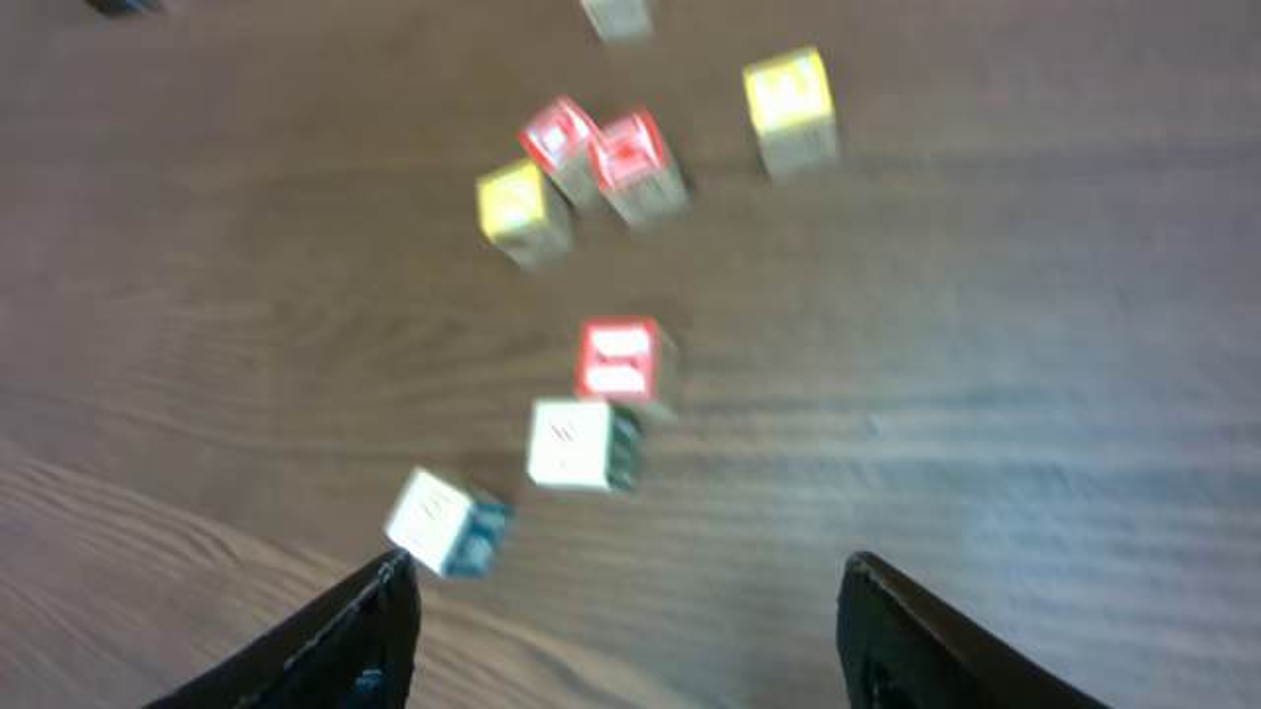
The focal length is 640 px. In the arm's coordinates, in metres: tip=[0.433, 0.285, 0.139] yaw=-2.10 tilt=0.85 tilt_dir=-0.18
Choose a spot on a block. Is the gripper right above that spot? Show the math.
Block: at (448, 520)
Where the gripper would land: (773, 590)
Gap right in the image ≈ -0.116 m
Gap up in the image ≈ 0.024 m
Image right, in the arm's axes = (cos(yaw), sin(yaw)) = (cos(-2.10), sin(-2.10)) = (-0.505, -0.863)
Image up, in the arm's axes = (-sin(yaw), cos(yaw)) = (0.863, -0.505)
Move = gap right * image right + gap up * image up = -0.116 * (-0.505, -0.863) + 0.024 * (0.863, -0.505) = (0.079, 0.088) m
Target = tip + move = (0.433, 0.285) + (0.079, 0.088) = (0.512, 0.373) m
Distance to move = sqrt(0.079^2 + 0.088^2) = 0.118 m
Lined up (within 0.02 m)? 0.118 >= 0.02, so no
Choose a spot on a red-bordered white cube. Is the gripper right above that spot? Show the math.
Red-bordered white cube: at (627, 353)
Where the gripper would land: (773, 590)
Gap right in the image ≈ -0.043 m
Gap up in the image ≈ 0.081 m
Image right, in the arm's axes = (cos(yaw), sin(yaw)) = (cos(-2.10), sin(-2.10)) = (-0.505, -0.863)
Image up, in the arm's axes = (-sin(yaw), cos(yaw)) = (0.863, -0.505)
Move = gap right * image right + gap up * image up = -0.043 * (-0.505, -0.863) + 0.081 * (0.863, -0.505) = (0.092, -0.004) m
Target = tip + move = (0.433, 0.285) + (0.092, -0.004) = (0.525, 0.281) m
Distance to move = sqrt(0.092^2 + (-0.004)^2) = 0.092 m
Lined up (within 0.02 m)? 0.092 >= 0.02, so no
